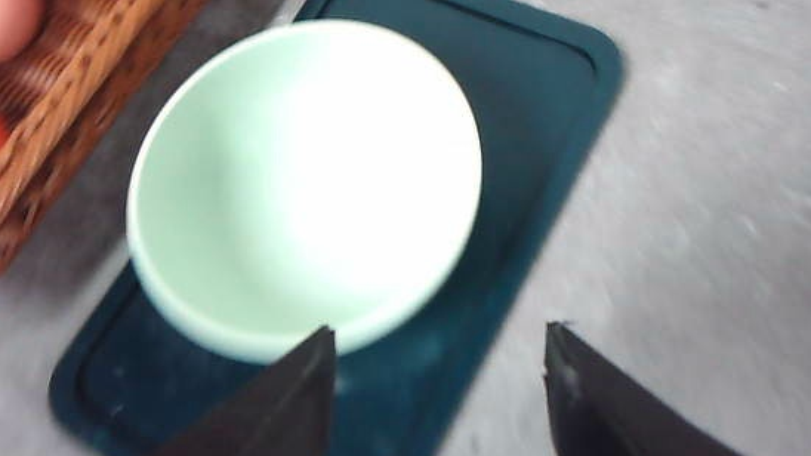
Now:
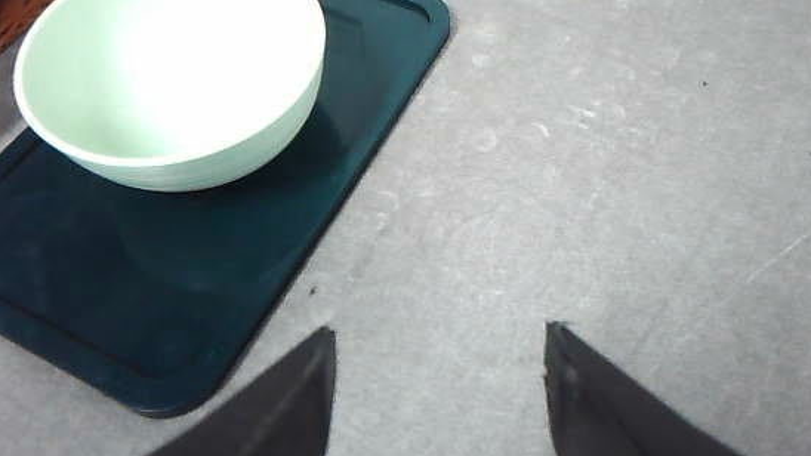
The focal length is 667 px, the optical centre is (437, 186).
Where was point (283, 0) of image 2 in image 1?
[423, 93]
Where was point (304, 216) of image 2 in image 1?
[458, 355]
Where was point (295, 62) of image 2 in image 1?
[440, 169]
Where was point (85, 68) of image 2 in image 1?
[203, 184]
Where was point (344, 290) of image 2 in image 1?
[510, 454]
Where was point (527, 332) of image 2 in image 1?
out of view
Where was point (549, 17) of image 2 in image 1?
[754, 52]
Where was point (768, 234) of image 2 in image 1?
out of view
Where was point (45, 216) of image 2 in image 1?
[179, 347]
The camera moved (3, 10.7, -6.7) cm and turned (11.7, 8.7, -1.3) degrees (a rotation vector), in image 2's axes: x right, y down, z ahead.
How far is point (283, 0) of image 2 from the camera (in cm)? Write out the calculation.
Match in image 1: (423, 93)
Lens distortion: small
With the camera's turn undone = (423, 93) rotated by (-11.7, -8.7, 1.3) degrees = (321, 228)
Disparity in y = 228 − 0 = 228 px
Pixels from centre = 228 − 186 = 42 px
Depth = (focal length × move down − pixels from centre × move ahead) ÷ disparity = (667 × 10.7 − 42 × (-6.7)) ÷ 228 = (7136.9 − (-281.4)) ÷ 228 = 7418.3 ÷ 228 = 32.5 cm
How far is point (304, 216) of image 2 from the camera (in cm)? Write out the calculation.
Match in image 1: (458, 355)
Lens distortion: small
With the camera's turn undone = (458, 355) rotated by (-11.7, -8.7, 1.3) degrees = (348, 512)
Disparity in y = 512 − 216 = 296 px
Pixels from centre = 512 − 186 = 326 px
Depth = (focal length × move down − pixels from centre × move ahead) ÷ disparity = (667 × 10.7 − 326 × (-6.7)) ÷ 296 = (7136.9 − (-2184.2)) ÷ 296 = 9321.1 ÷ 296 = 31.5 cm
